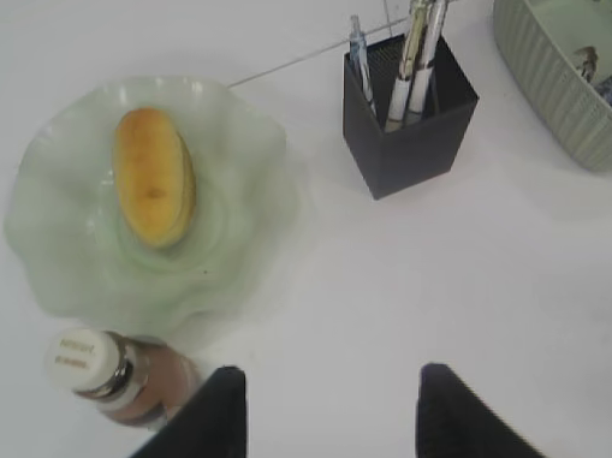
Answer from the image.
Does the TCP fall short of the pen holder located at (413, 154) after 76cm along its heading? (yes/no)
no
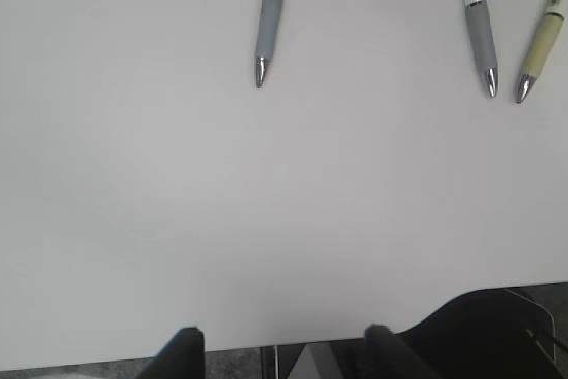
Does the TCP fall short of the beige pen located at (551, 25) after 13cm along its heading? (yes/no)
yes
